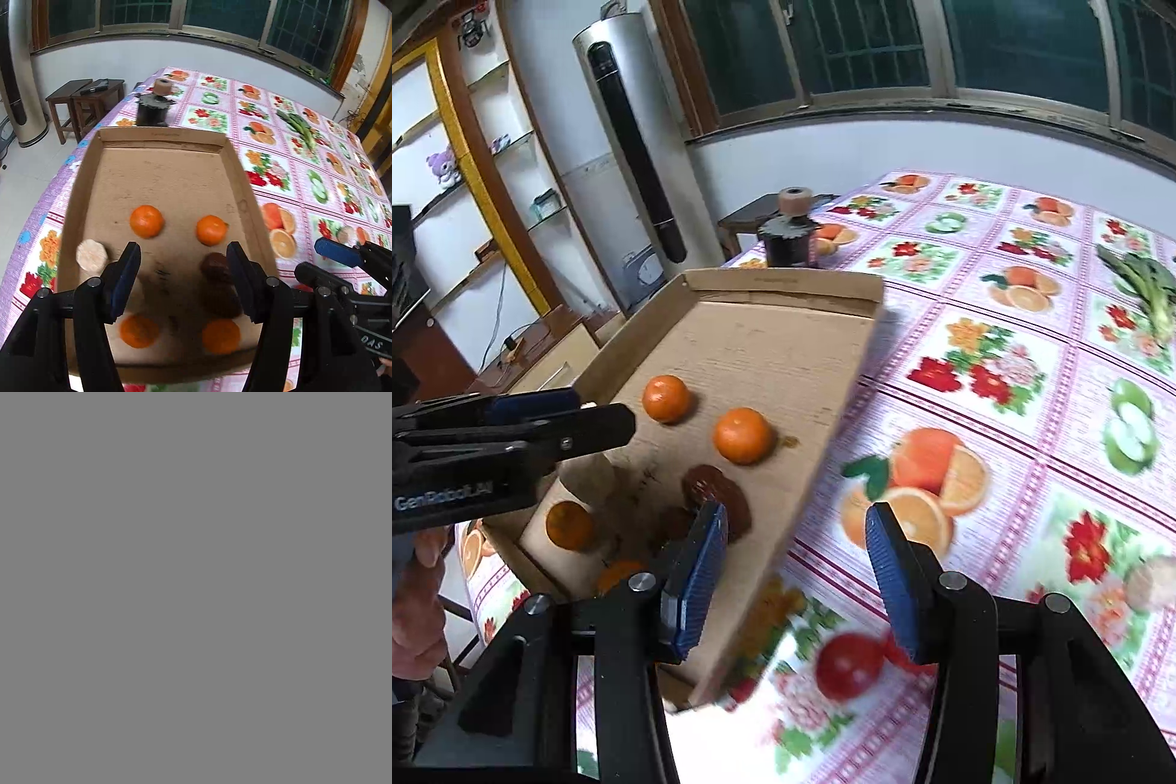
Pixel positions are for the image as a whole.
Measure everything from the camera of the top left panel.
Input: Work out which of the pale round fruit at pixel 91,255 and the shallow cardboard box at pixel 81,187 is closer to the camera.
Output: the pale round fruit
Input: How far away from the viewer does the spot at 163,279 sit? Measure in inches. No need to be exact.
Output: I'd say 7 in.
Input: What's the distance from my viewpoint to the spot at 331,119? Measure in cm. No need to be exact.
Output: It's roughly 119 cm from the lens.
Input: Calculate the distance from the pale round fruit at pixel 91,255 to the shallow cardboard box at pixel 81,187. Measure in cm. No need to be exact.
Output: I'd say 9 cm.
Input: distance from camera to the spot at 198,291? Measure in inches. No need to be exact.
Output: Maybe 7 in.
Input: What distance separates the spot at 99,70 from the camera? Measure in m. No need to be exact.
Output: The spot at 99,70 sits about 1.10 m away.
